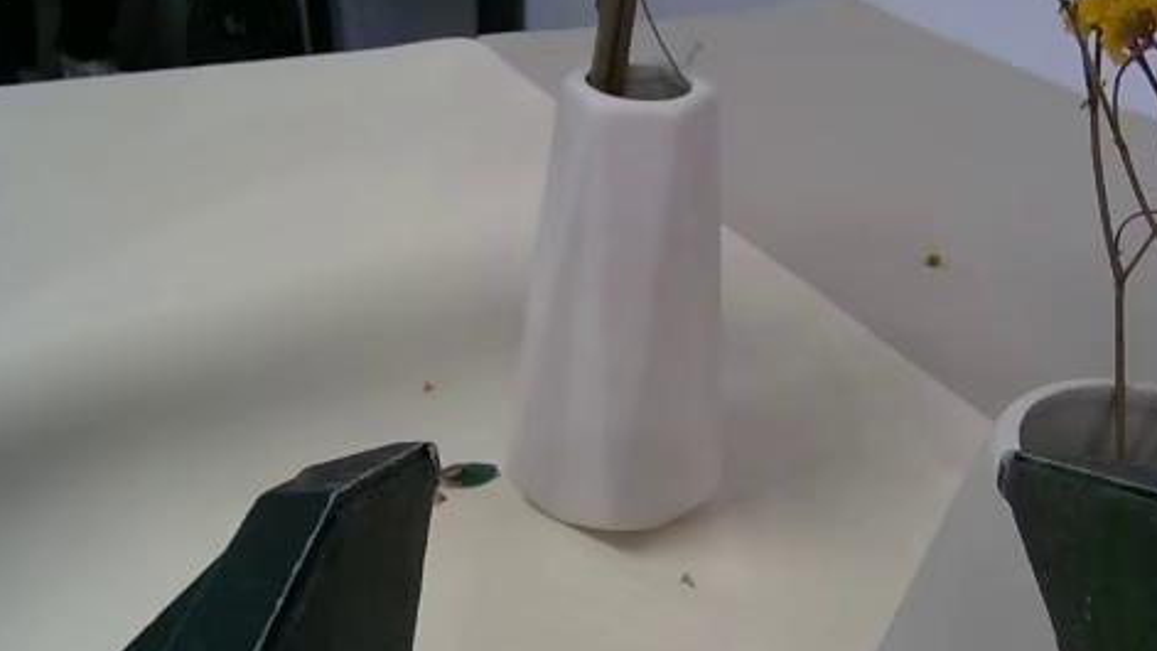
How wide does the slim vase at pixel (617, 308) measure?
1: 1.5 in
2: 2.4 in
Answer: 2
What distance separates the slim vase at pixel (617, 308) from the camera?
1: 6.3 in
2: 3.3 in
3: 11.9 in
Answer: 3
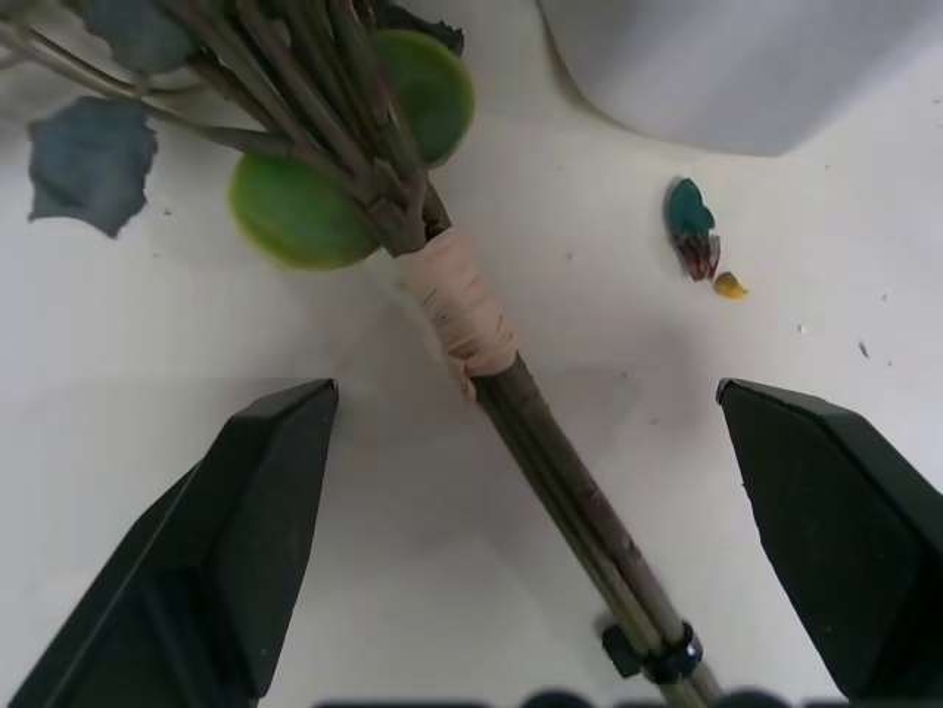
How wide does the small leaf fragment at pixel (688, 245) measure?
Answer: 0.4 in
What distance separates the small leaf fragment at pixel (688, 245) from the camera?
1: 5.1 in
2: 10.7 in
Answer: 1
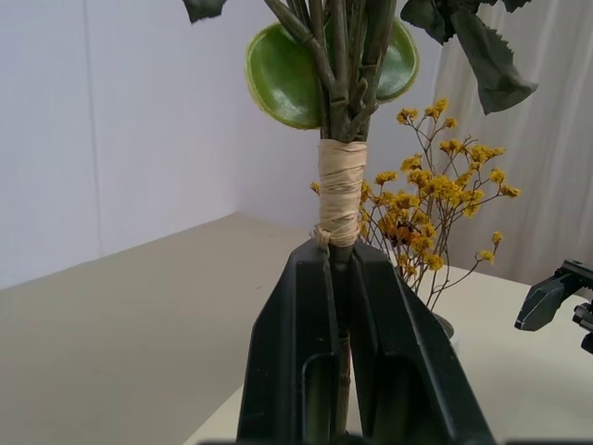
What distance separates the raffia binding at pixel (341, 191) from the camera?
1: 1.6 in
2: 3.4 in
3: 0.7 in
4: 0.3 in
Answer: 2
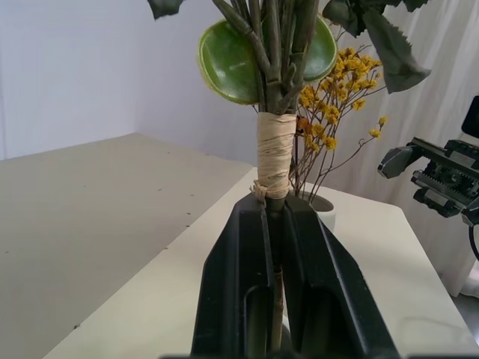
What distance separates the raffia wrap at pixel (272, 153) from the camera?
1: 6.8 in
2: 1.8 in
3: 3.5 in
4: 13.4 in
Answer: 3
